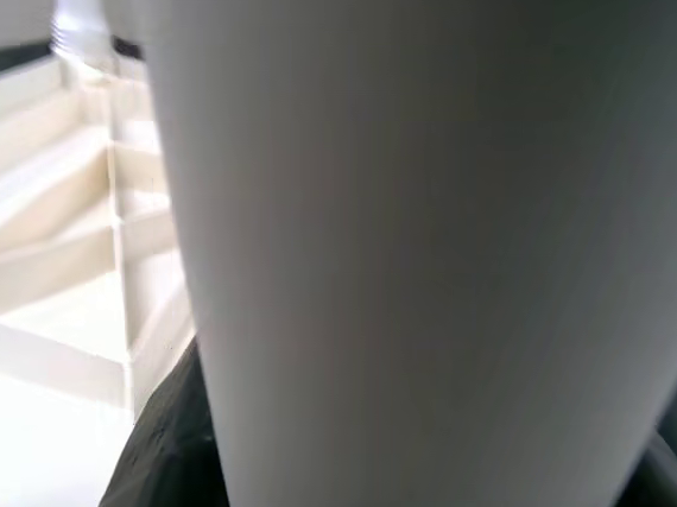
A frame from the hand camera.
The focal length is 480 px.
nearer to lens (the spot at x=333, y=314 / the spot at x=45, y=464): the spot at x=333, y=314
the spot at x=510, y=458 depth: 5.7 cm
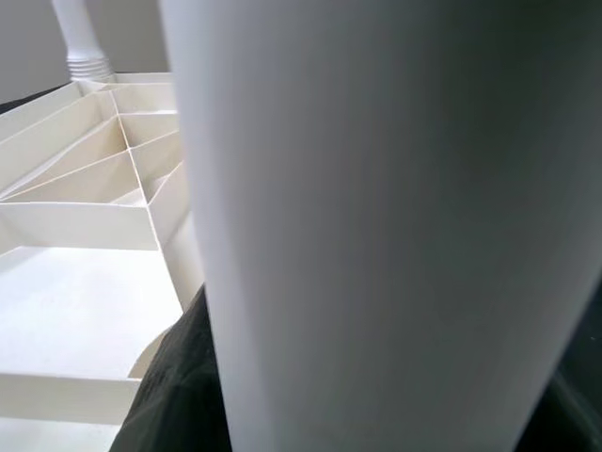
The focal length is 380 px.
nearer to lens (the spot at x=75, y=185 / the spot at x=180, y=320): the spot at x=180, y=320
the spot at x=351, y=217 depth: 4.6 cm
